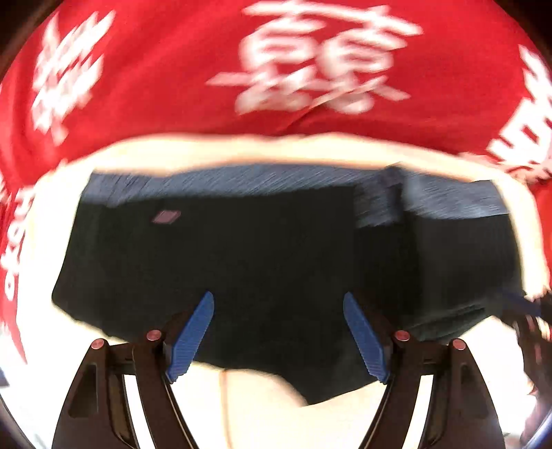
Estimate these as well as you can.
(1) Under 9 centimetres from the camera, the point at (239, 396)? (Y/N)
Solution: N
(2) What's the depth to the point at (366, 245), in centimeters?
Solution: 17.4 centimetres
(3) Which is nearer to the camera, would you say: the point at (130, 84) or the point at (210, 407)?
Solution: the point at (130, 84)
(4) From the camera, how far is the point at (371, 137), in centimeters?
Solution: 19.5 centimetres
